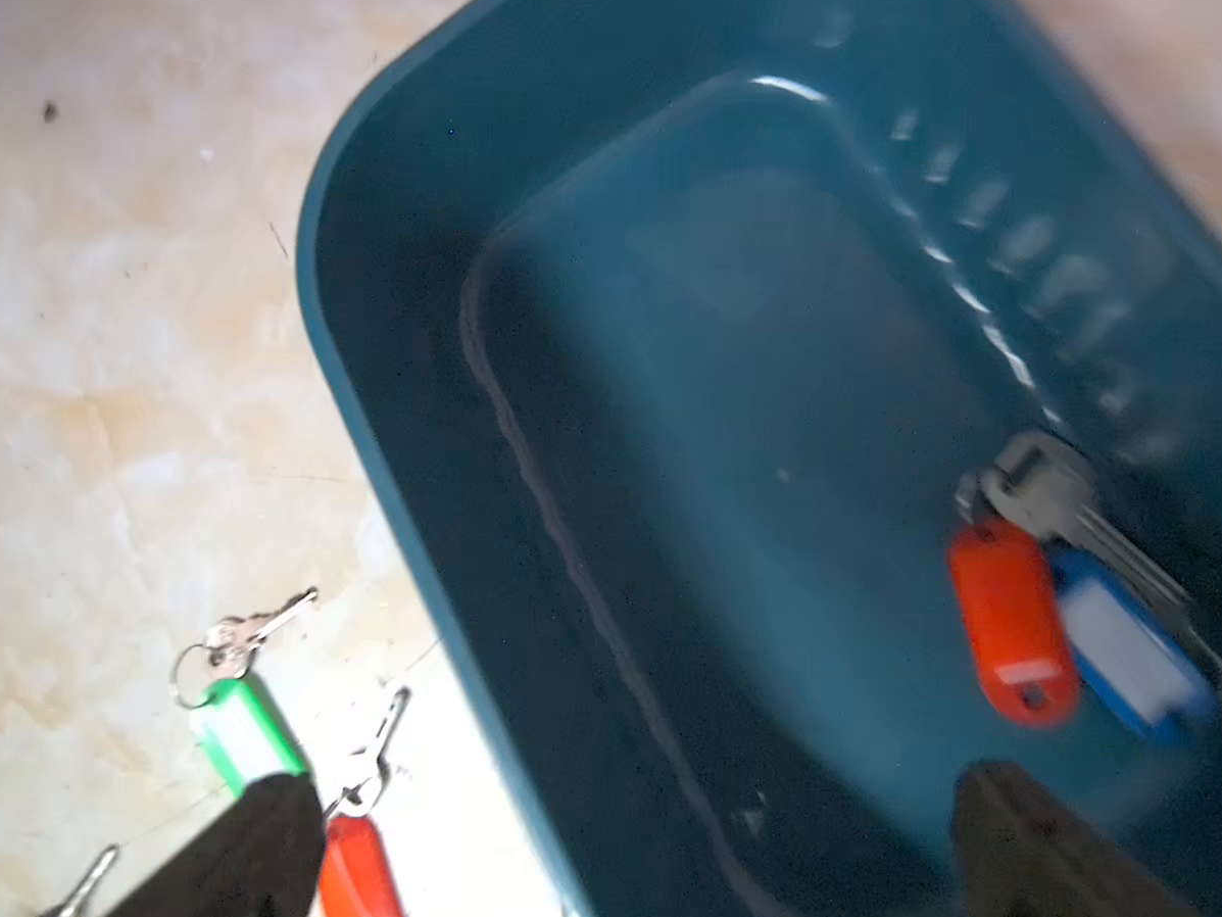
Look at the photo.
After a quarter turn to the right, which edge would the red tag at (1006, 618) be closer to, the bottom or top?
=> Bottom.
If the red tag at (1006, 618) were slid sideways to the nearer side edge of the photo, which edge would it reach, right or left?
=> Right.
